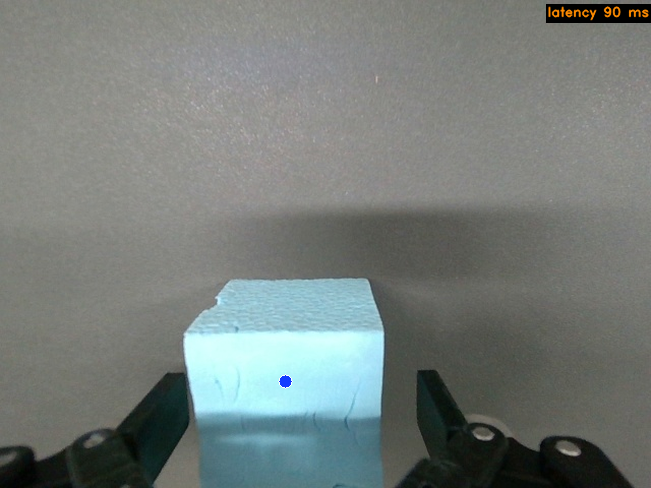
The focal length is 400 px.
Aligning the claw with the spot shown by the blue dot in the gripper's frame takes 2mm left and 30mm up.
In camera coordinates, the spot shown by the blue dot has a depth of 108mm.
